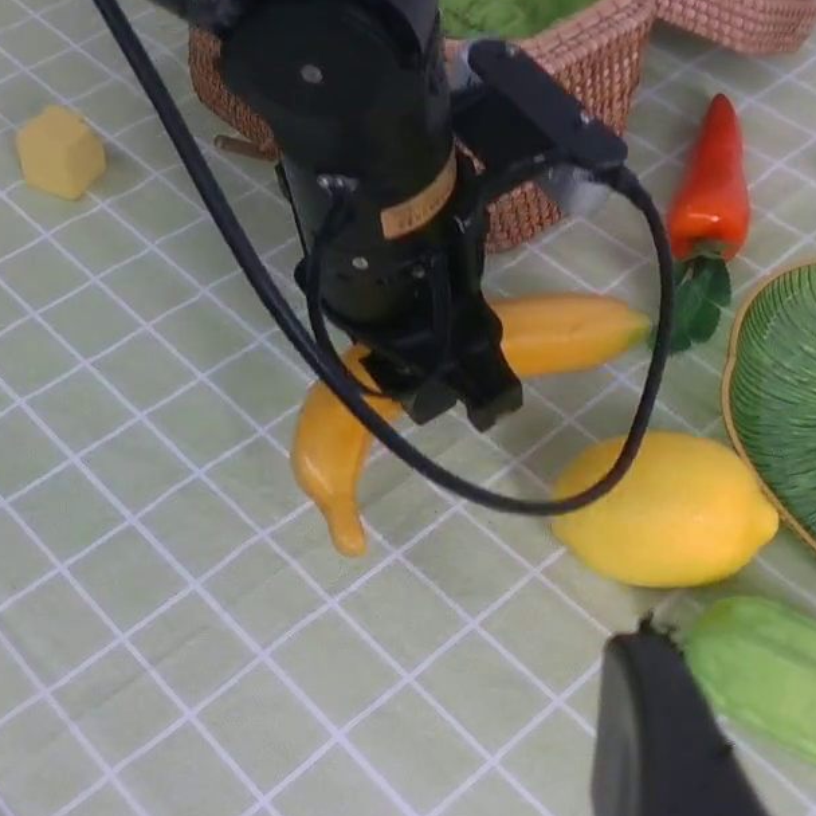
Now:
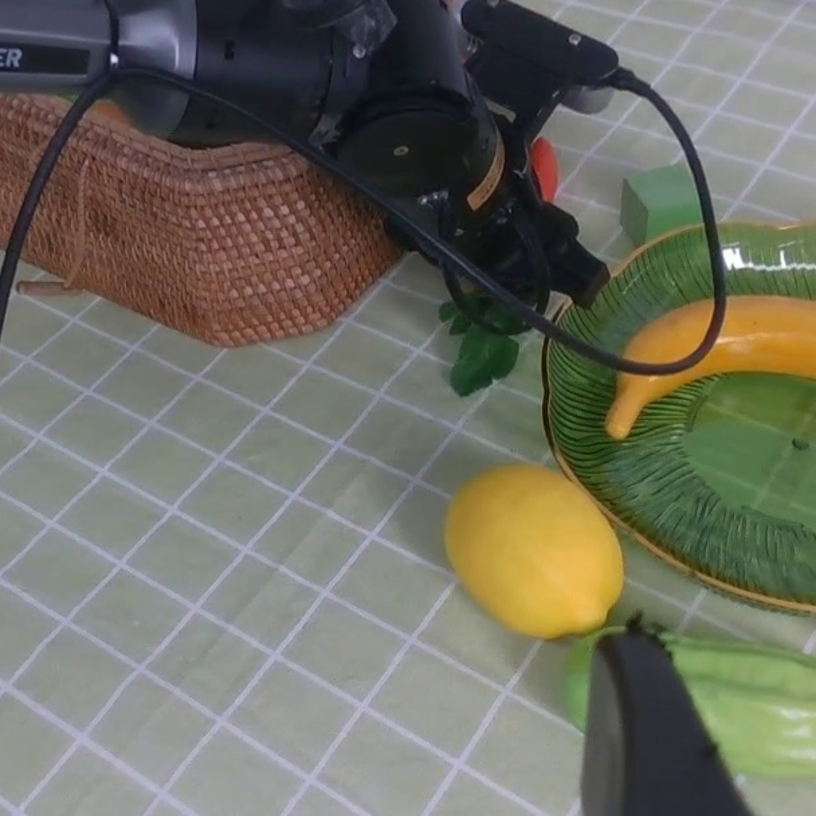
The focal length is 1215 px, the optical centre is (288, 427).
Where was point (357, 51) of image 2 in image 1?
moved
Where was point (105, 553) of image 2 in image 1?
[249, 418]
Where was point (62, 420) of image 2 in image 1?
[229, 281]
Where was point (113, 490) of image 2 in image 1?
[268, 359]
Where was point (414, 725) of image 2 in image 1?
[521, 652]
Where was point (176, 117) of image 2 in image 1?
moved
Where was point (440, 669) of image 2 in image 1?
[558, 606]
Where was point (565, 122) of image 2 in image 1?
[799, 97]
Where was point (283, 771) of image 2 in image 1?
[384, 663]
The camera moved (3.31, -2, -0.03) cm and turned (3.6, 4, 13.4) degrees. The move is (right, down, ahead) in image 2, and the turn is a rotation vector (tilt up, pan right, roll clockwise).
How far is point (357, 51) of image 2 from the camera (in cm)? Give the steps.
Match in image 1: it moved, so can't triangulate
Depth by eye ≈ 43.2 cm
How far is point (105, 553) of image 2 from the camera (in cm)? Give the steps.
Match in image 1: (249, 418)
Lens distortion: small
With the camera's turn undone = (249, 418) rotated by (-3.6, -4, -13.4) degrees = (172, 513)
Shift in x = 172 - 105 = 67 px
Pixels from centre = 172 - 288 = -116 px
Depth = (focal length * move right - pixels from centre * move ahead) / shift = (1215 * 3.31 - (-116) * (-0.03)) / 67 = (4021.65 - 3.48) / 67 = 4018.17 / 67 = 60.0 cm
